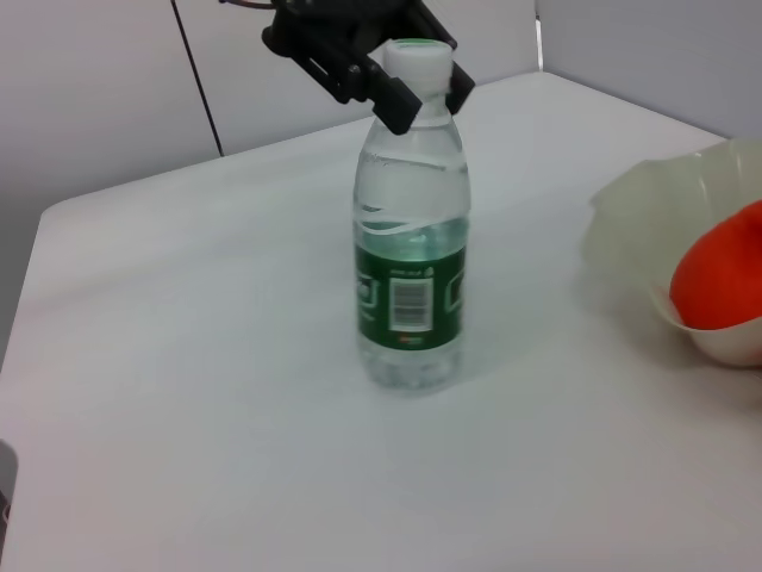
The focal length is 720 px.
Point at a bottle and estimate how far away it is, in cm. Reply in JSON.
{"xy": [411, 184], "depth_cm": 34.0}
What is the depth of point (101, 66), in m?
0.750
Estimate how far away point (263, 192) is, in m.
0.712
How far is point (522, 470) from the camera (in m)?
0.341
